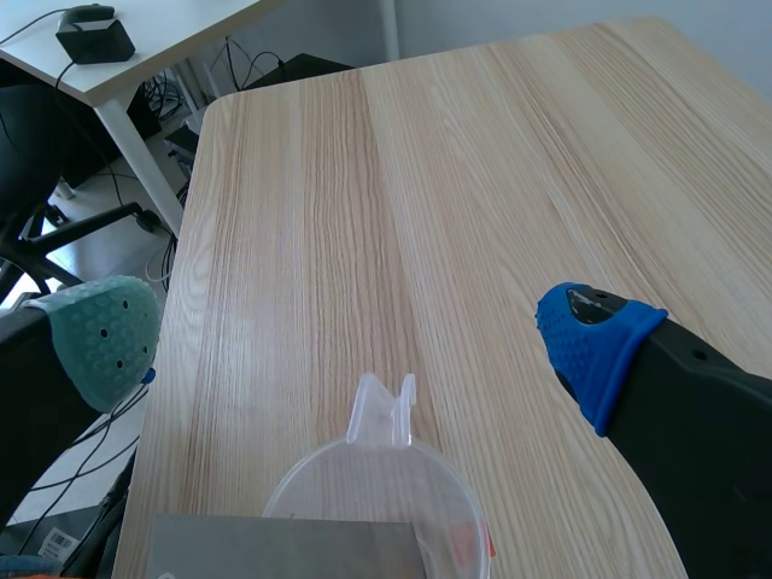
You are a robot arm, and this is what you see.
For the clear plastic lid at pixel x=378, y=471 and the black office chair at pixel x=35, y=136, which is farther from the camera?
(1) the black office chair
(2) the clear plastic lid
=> 1
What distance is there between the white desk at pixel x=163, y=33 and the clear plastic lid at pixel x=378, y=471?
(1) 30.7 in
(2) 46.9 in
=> 1
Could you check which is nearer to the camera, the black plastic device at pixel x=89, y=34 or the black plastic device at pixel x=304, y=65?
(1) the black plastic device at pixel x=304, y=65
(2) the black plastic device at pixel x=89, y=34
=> 2
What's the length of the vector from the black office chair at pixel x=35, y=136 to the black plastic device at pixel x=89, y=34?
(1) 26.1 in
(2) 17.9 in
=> 1
